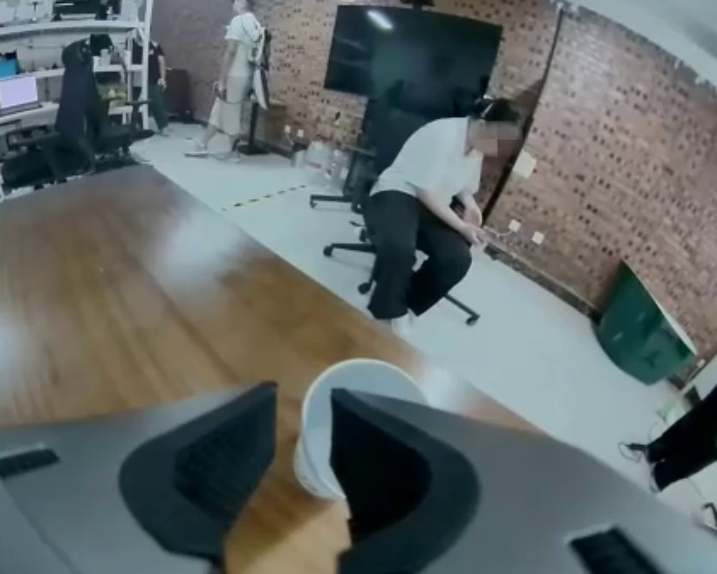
distance from camera to the cup (inches) = 7
closest to lens, pixel x=395, y=188 or pixel x=174, y=241 = pixel x=174, y=241
pixel x=298, y=113 range from camera (inches) = 109
